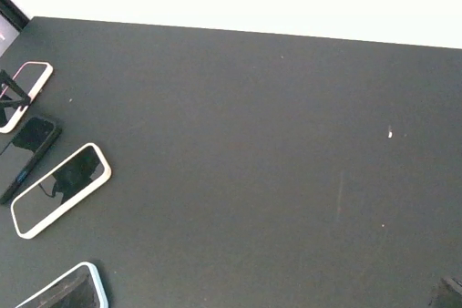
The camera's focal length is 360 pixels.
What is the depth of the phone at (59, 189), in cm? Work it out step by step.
Actual span ≈ 15.6 cm
Edge pixels: (14, 225), (103, 156)
Span in pixels = √((103 - 14)² + (225 - 156)²) = 113 px
Distance = focal length × actual span / span in pixels = 360 × 15.6 / 113 = 49.7 cm
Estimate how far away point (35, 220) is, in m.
0.49
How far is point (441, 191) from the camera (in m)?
0.37
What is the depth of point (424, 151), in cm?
39.2
